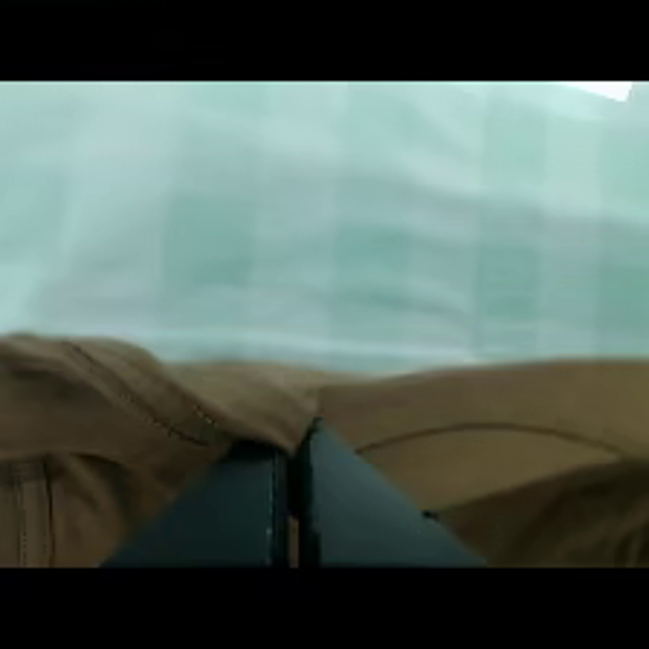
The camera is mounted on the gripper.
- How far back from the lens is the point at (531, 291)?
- The point at (531, 291) is at a depth of 35.6 cm.
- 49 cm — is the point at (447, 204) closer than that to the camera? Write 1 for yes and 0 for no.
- 1
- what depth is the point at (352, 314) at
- The range from the camera to the point at (352, 314) is 31.8 cm.
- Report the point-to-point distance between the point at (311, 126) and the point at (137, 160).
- distance from the point at (311, 126) to the point at (137, 160) is roughly 8.1 cm
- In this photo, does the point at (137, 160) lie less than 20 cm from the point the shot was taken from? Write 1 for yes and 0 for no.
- 0
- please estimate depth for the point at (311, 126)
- Measured from the camera, the point at (311, 126) is 31.5 cm away.
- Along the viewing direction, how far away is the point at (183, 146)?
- Along the camera's viewing axis, the point at (183, 146) is 29.2 cm out.
